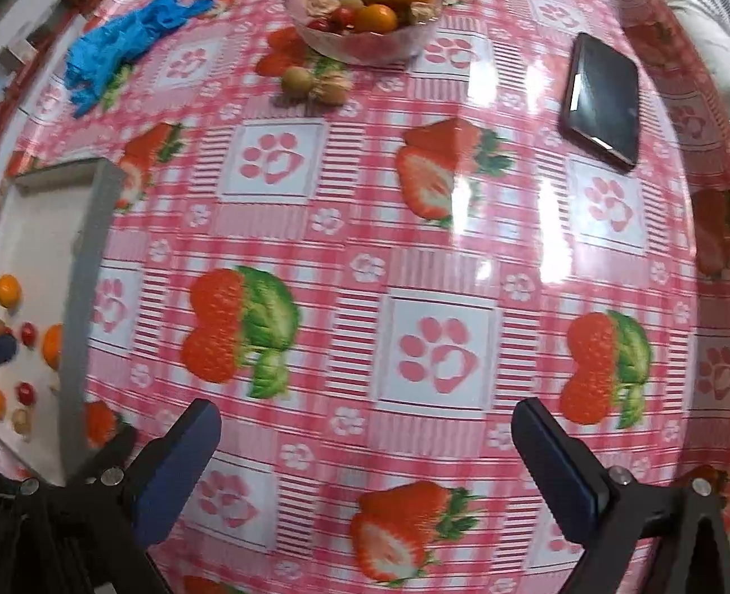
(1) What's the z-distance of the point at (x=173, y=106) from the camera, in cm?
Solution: 25.2 cm or so.
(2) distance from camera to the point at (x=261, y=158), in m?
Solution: That's 0.235 m.
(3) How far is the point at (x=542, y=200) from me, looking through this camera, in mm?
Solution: Approximately 215 mm.
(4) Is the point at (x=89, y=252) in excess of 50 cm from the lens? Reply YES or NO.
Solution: NO
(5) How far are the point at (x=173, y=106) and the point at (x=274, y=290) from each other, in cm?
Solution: My estimate is 21.6 cm.
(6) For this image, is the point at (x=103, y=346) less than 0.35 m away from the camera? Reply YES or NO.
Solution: YES
